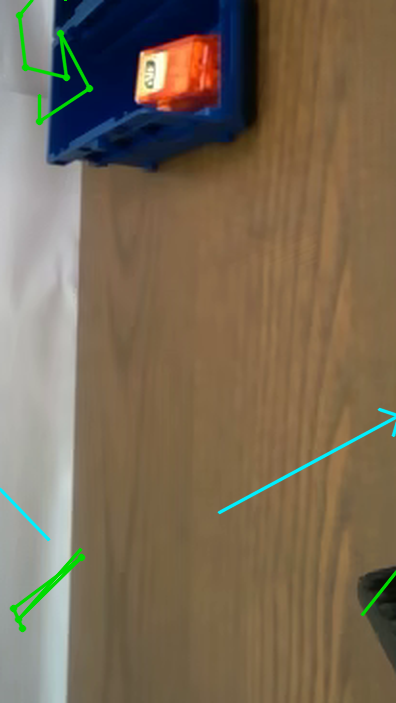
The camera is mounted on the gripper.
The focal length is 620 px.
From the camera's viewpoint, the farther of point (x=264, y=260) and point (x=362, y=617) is point (x=264, y=260).
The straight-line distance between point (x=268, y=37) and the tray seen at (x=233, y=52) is 1.3 inches.
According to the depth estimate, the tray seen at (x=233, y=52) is 14.0 inches from the camera.
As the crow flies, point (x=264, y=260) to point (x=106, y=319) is 8.8 inches.
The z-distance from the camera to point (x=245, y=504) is 15.8 inches.
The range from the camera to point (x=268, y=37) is 14.6 inches.
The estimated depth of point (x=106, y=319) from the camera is 22.3 inches.
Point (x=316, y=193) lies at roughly 13.5 inches from the camera.
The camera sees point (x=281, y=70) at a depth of 14.3 inches.
